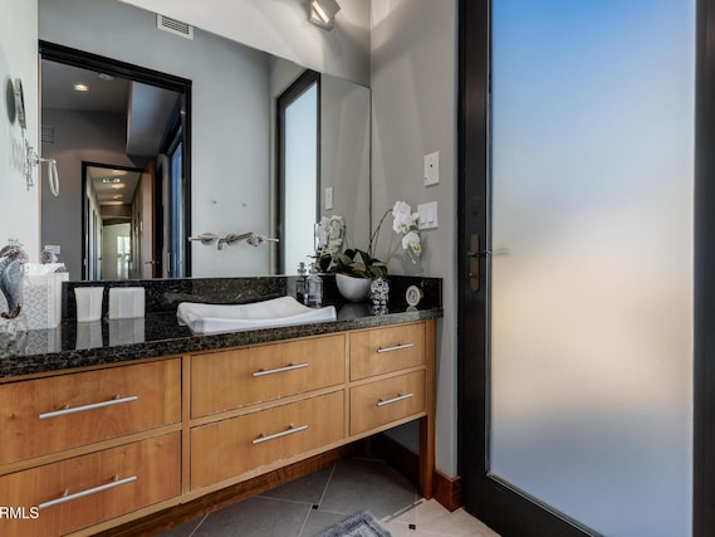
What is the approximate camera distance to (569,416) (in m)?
1.22

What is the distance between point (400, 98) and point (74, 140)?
1366mm

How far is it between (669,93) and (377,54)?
4.49 feet

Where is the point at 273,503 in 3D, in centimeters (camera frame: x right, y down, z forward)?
(-36, 101, 158)

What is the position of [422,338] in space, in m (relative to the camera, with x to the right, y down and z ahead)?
(0.27, 0.30, 1.56)

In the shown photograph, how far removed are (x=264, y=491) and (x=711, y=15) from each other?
7.15 feet

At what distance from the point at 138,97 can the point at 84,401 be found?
1.17 m

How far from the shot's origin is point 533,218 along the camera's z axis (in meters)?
1.30

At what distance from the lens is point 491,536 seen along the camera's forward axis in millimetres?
1389

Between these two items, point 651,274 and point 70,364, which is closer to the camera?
point 70,364

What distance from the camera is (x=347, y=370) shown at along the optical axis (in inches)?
51.7

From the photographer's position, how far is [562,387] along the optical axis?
4.04 ft

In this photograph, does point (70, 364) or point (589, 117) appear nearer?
point (70, 364)

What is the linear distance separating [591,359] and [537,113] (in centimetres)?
83

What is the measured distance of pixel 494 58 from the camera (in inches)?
56.0

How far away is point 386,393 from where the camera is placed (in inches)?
56.7

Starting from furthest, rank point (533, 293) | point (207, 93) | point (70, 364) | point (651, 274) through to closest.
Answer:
1. point (207, 93)
2. point (533, 293)
3. point (651, 274)
4. point (70, 364)

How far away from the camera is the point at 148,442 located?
3.05 ft

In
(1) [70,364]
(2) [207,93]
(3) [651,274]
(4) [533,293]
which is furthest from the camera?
(2) [207,93]

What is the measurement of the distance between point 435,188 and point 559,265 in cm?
61

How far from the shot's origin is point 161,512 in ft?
4.59

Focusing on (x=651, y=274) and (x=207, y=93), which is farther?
(x=207, y=93)

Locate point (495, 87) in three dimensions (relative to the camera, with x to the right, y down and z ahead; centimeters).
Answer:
(53, -69, 142)
